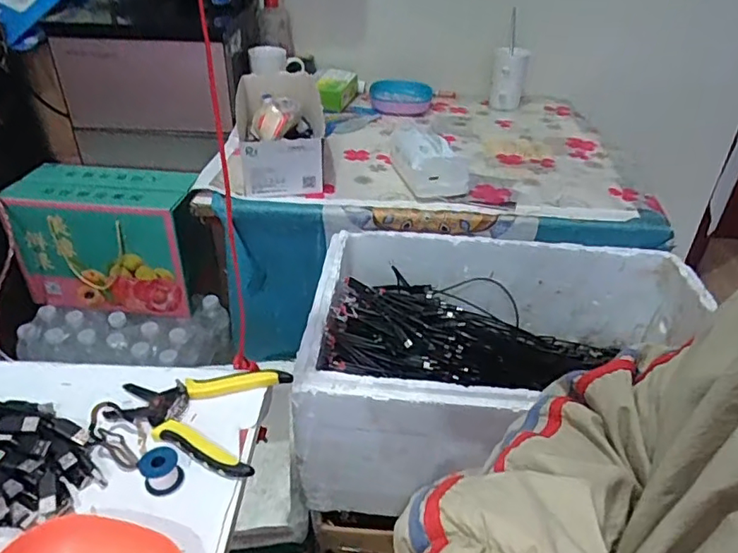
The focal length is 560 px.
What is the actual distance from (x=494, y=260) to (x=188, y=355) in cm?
59.0

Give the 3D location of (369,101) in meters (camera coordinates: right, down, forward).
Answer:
(0.002, -0.371, 1.173)

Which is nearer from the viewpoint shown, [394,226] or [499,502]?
[499,502]

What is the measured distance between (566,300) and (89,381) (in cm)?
66.9

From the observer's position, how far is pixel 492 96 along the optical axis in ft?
3.94

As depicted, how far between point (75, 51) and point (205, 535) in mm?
869

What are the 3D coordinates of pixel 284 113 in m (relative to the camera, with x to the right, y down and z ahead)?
(-0.139, -0.269, 0.912)

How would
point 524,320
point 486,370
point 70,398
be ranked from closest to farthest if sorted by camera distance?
point 70,398 < point 486,370 < point 524,320

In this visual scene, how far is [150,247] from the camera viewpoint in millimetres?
989

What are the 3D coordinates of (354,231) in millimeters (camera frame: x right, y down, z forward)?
(-21, -69, 836)

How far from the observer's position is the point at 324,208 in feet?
2.70

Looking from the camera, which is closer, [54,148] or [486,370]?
[486,370]

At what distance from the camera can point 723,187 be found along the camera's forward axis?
1567 mm

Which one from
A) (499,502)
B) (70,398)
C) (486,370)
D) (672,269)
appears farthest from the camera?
(672,269)

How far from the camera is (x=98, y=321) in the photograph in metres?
1.07

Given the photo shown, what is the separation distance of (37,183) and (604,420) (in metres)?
1.00

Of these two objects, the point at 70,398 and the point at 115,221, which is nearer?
the point at 70,398

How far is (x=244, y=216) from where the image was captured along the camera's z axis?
32.33 inches

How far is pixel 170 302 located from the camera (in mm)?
1049

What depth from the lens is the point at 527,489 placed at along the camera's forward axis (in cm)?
27.4

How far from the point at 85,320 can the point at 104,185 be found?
0.27m

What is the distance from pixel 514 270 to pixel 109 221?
0.69 meters

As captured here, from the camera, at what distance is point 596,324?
883 millimetres
